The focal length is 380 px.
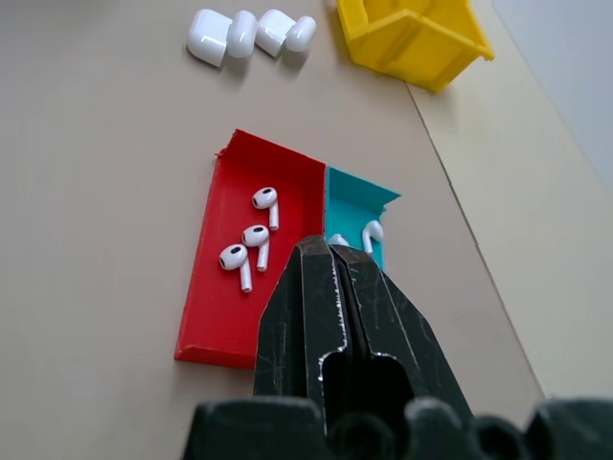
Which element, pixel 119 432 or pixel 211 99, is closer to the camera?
pixel 119 432

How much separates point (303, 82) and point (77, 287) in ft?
0.879

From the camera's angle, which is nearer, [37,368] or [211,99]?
[37,368]

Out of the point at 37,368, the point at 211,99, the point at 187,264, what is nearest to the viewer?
the point at 37,368

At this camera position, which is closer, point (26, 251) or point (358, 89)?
point (26, 251)

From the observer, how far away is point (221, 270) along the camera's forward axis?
0.788 ft

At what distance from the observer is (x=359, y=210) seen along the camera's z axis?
12.58 inches

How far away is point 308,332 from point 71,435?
17.0 cm

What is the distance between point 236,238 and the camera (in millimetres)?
255

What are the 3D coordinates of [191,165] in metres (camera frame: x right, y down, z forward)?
(-0.078, -0.045, 0.266)

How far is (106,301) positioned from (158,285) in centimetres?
2.8

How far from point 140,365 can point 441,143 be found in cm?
38.3

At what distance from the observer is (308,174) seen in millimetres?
285

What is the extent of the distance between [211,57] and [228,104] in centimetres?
4.1

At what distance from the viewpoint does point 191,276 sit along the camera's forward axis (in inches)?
9.08

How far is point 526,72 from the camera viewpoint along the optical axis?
26.64 inches

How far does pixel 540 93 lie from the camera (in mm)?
658

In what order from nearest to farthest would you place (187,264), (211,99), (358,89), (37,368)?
1. (37,368)
2. (187,264)
3. (211,99)
4. (358,89)

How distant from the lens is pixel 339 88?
0.387m

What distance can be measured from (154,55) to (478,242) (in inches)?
13.64

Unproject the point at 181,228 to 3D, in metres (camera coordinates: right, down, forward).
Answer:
(-0.077, 0.000, 0.241)

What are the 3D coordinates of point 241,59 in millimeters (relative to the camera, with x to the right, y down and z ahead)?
(-54, -152, 337)

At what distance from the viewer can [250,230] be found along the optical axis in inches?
9.95
